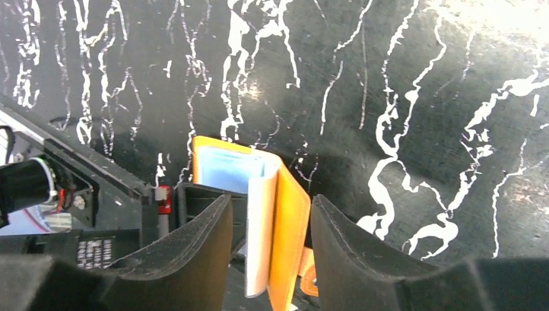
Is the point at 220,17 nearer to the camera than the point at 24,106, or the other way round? The point at 220,17
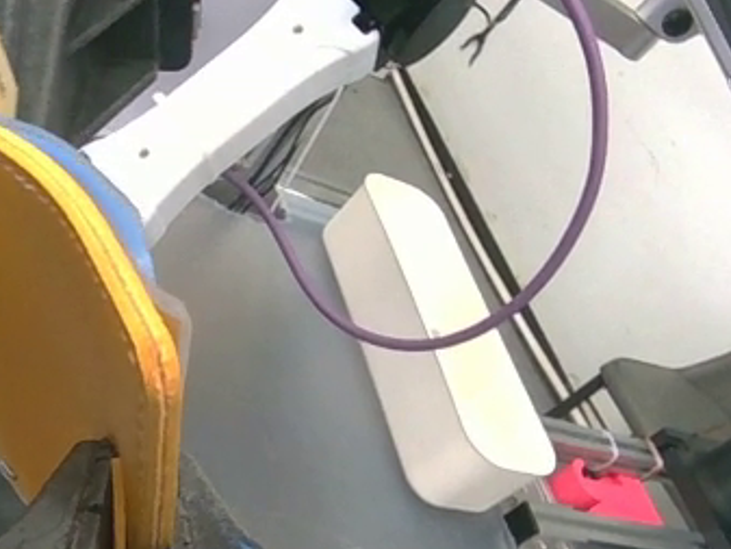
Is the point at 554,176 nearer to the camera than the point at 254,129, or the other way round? The point at 254,129
